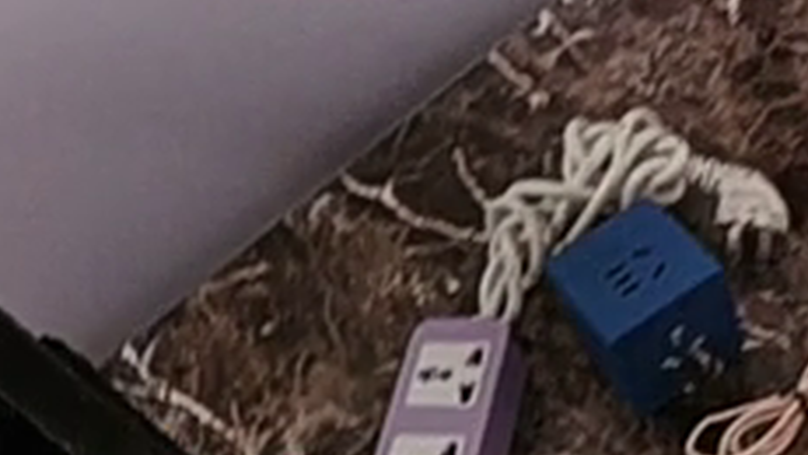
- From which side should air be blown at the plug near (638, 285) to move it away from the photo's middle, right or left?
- Left
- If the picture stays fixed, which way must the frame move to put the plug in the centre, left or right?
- Right
